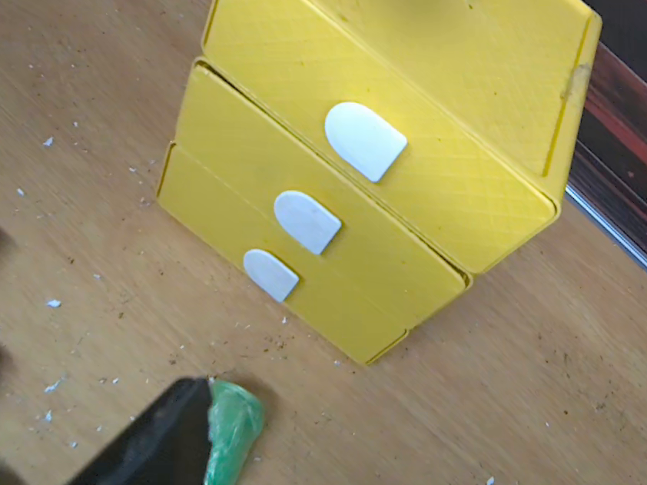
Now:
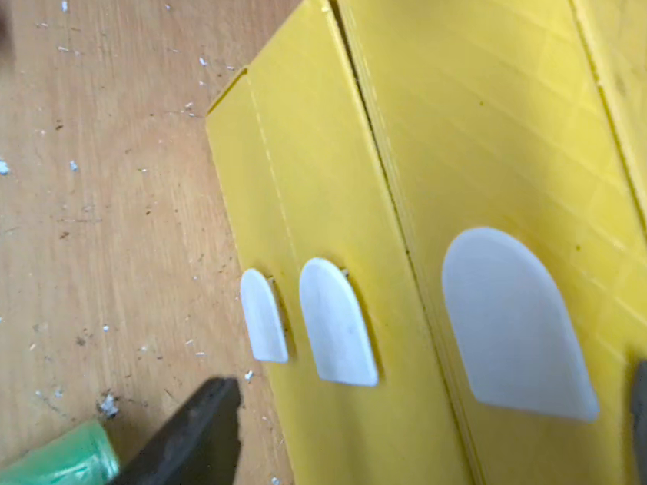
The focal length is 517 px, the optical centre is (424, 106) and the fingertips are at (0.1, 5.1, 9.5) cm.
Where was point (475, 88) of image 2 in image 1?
[294, 59]
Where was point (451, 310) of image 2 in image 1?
[347, 154]
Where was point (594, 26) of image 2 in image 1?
[322, 5]
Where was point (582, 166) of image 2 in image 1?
[350, 57]
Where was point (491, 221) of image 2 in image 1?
[332, 105]
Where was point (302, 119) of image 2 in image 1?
[228, 135]
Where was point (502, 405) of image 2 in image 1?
[382, 174]
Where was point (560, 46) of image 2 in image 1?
[315, 20]
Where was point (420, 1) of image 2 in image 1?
[255, 36]
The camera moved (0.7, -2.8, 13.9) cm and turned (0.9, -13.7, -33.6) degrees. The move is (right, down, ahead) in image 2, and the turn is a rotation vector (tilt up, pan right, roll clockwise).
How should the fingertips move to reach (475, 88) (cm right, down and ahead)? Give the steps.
In image 1: (294, 59)
Lens distortion: small
Corrected for the turn = (294, 59) rotated by (-0.9, 13.7, 33.6) degrees = (457, 40)
Parallax in y = 40 - 88 = -48 px
Pixels from centre = 40 - 106 = -66 px
Depth = (focal length * move down - pixels from centre * move ahead) / parallax = (517 * (-2.8) - (-66) * 13.9) / (-48) = (-1447.6 - (-917.4)) / (-48) = -530.2 / (-48) = 11.0 cm
Right of the camera = (x - centre x) * depth / focal length = (475 - 424) * 11.0 / 517 = 1.1 cm
Down from the camera = (y - centre y) * depth / focal length = (88 - 106) * 11.0 / 517 = -0.4 cm
Offset = (right, down, depth) - fingertips = (1.1, -0.4, 11.0) - (0.1, 5.1, 9.5) = (1.0, -5.5, 1.5) cm
If I closed now, would that point be between the fingertips? no
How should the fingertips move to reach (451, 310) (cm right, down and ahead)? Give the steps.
In image 1: (347, 154)
Lens distortion: small
Corrected for the turn = (347, 154) rotated by (-0.9, 13.7, 33.6) degrees = (448, 146)
Parallax in y = 146 - 310 = -164 px
Pixels from centre = 146 - 106 = 40 px
Depth = (focal length * move down - pixels from centre * move ahead) / parallax = (517 * (-2.8) - 40 * 13.9) / (-164) = (-1447.6 - 556) / (-164) = -2003.6 / (-164) = 12.2 cm
Right of the camera ≈ 0.6 cm
Down from the camera ≈ 4.5 cm
Offset = (right, down, depth) - fingertips = (0.6, 4.5, 12.2) - (0.1, 5.1, 9.5) = (0.5, -0.6, 2.7) cm
If I closed now, would that point be between the fingertips? no
